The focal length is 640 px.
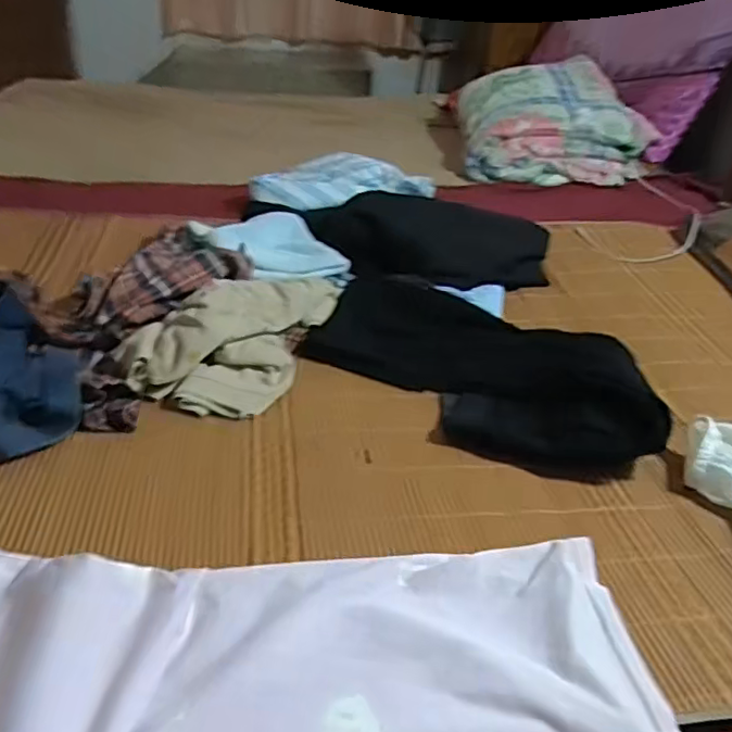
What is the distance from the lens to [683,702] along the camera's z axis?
48.4cm

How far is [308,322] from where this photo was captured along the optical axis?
2.899 ft

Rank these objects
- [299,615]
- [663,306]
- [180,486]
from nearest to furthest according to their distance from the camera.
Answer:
[299,615], [180,486], [663,306]

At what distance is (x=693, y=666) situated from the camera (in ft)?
1.688

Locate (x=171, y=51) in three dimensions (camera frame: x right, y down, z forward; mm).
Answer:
(-785, -1266, 2577)

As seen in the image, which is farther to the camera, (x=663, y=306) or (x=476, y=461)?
(x=663, y=306)

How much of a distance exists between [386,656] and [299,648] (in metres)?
0.066

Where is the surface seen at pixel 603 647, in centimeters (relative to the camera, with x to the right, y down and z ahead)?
(18.6, 22.1, 50.1)

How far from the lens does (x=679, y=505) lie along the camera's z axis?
0.671 meters

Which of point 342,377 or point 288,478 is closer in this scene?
point 288,478

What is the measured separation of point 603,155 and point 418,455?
1.138m

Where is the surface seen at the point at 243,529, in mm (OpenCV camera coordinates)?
(-114, 152, 597)

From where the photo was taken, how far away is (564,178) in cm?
150.2

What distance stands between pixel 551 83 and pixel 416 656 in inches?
59.78

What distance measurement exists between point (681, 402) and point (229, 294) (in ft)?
1.964

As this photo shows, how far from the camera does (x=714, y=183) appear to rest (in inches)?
62.74

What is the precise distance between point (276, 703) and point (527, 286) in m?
0.820

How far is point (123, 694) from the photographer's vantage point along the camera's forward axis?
1.452 feet

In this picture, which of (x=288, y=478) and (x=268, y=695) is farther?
(x=288, y=478)

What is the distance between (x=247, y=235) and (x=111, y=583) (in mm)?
633

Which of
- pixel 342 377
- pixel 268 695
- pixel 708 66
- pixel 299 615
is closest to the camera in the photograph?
pixel 268 695

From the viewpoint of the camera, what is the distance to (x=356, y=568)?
21.45 inches

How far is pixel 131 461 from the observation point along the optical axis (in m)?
0.660
